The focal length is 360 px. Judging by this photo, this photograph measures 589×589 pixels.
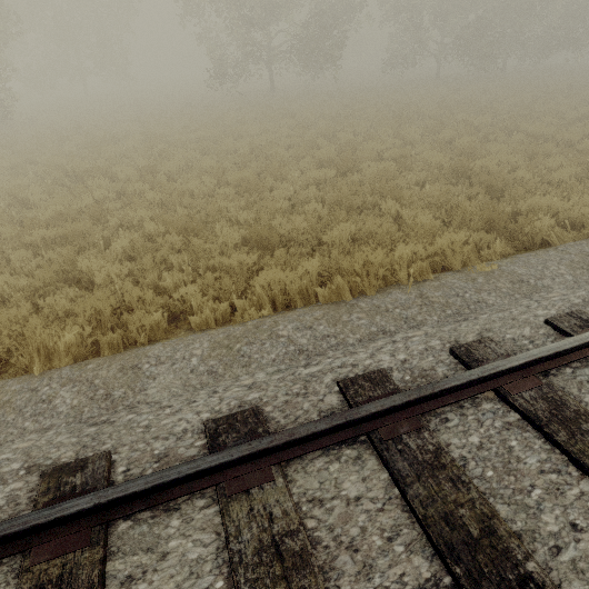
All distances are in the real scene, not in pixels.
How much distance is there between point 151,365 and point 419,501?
2.82 metres

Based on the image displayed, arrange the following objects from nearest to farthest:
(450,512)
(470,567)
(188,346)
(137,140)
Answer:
(470,567) → (450,512) → (188,346) → (137,140)

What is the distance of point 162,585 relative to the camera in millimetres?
2063

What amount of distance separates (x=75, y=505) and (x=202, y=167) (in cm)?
1087

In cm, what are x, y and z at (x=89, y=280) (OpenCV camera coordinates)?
(-356, -24, 600)

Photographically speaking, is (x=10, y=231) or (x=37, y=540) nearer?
(x=37, y=540)

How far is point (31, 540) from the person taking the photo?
7.17 feet

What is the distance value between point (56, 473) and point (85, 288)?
428 centimetres

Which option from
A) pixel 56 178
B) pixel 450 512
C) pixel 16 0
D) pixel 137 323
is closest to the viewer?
pixel 450 512

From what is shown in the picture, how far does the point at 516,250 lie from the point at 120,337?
6786 millimetres

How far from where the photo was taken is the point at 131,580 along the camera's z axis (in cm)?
208

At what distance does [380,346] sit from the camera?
3.80m

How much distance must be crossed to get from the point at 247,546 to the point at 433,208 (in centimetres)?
738

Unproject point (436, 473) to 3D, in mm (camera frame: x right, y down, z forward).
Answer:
(987, 1257, 2540)

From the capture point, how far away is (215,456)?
248cm

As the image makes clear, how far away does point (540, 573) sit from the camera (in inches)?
81.2

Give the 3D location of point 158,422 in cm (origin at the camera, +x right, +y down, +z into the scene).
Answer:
(-117, 110, 300)

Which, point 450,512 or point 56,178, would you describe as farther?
point 56,178

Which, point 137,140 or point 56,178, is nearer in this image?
point 56,178

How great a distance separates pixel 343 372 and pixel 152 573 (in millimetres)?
2089

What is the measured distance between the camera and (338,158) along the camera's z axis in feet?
36.0

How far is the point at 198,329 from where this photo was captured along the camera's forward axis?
4823mm

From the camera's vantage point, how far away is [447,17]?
90.0ft
